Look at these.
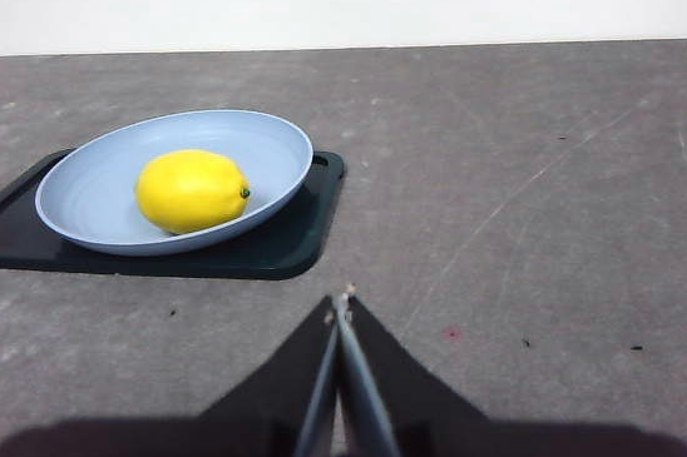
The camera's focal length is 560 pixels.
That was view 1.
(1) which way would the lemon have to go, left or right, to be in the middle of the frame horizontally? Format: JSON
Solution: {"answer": "right"}
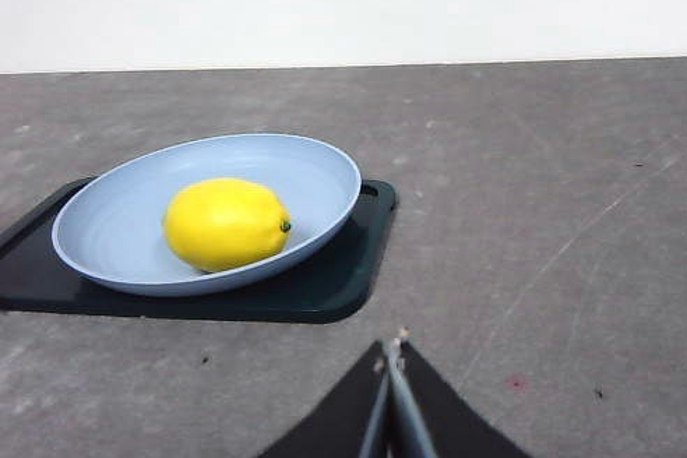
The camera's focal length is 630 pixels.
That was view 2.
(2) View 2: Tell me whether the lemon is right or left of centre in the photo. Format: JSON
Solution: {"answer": "left"}
